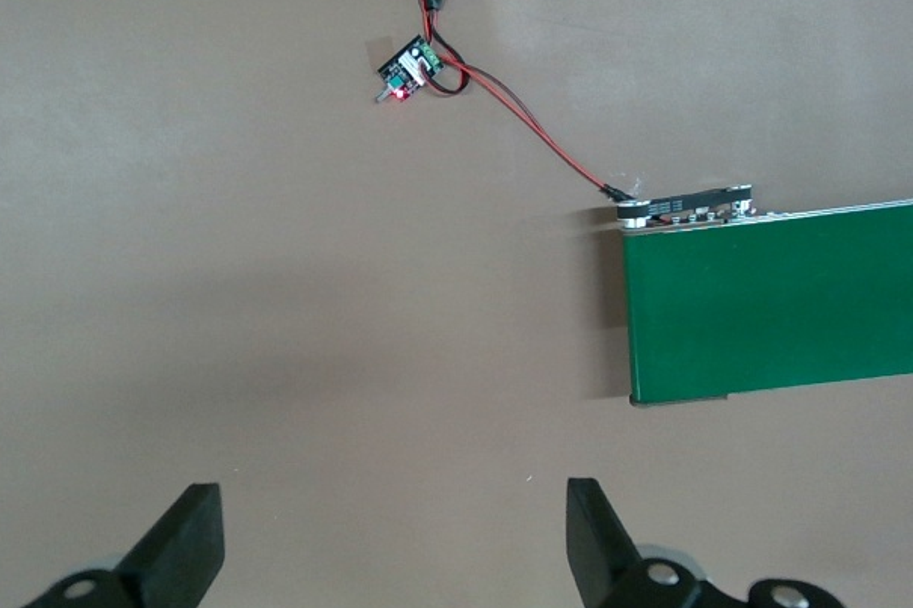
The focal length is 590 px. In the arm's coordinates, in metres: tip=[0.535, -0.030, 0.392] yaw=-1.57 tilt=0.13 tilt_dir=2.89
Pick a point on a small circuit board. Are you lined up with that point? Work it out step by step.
Small circuit board: pixel (408, 71)
Where the gripper would land: (437, 250)
Gap right in the picture ~ -0.021 m
Gap up in the picture ~ 0.161 m
Picture right, in the arm's axes = (cos(yaw), sin(yaw)) = (cos(-1.57), sin(-1.57)) = (0.001, -1.000)
Picture up, in the arm's axes = (-sin(yaw), cos(yaw)) = (1.000, 0.001)
Move = gap right * picture right + gap up * picture up = -0.021 * (0.001, -1.000) + 0.161 * (1.000, 0.001) = (0.161, 0.021) m
New position = tip + move = (0.535, -0.030) + (0.161, 0.021) = (0.696, -0.009) m
Distance to move = sqrt(0.161**2 + 0.021**2) = 0.162 m
Lined up (within 0.02 m)? 0.162 >= 0.02, so no
